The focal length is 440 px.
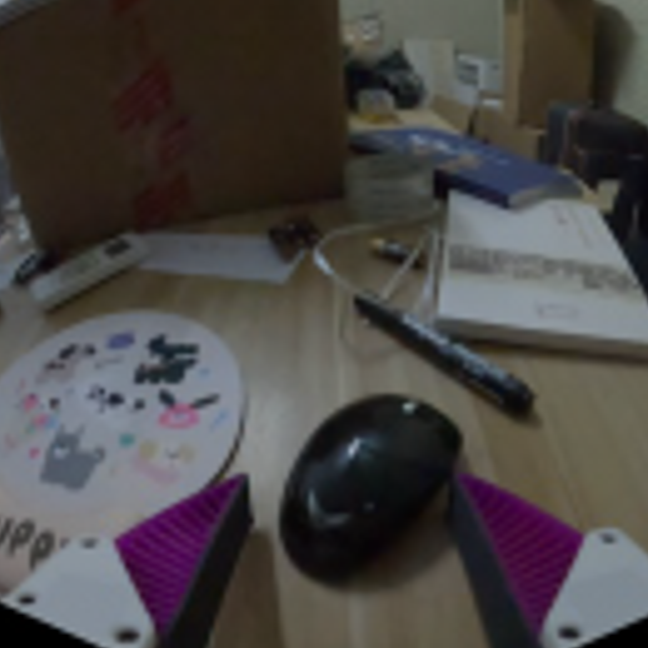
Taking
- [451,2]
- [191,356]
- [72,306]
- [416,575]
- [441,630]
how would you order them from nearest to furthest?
[441,630], [416,575], [191,356], [72,306], [451,2]

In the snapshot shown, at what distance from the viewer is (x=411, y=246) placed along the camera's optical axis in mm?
401

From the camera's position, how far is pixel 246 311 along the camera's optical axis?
1.118ft

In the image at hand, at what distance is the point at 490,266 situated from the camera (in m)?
0.33

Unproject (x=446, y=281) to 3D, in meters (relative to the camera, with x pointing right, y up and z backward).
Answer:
(0.091, 0.031, -0.315)

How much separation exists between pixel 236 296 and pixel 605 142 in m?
1.62

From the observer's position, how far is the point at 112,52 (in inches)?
13.91

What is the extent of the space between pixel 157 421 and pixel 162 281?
0.18 meters

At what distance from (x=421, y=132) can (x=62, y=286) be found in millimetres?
579

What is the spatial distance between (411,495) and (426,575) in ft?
0.13

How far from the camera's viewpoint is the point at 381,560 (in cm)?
17.7

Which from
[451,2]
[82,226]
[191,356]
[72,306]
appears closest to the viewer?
[191,356]

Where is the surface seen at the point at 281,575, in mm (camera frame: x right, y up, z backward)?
(-20, -115, -175)

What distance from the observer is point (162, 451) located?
0.23 m

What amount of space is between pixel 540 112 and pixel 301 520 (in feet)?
7.04

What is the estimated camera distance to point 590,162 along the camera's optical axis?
132.7 centimetres

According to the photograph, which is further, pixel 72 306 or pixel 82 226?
pixel 82 226

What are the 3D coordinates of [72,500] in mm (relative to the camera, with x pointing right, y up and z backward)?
(-144, -101, -202)

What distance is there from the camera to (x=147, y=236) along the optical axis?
1.580 ft

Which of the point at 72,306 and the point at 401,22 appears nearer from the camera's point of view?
the point at 72,306

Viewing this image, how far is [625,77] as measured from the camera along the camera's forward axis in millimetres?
1388

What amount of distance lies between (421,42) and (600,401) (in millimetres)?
3421

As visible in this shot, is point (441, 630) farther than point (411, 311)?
No
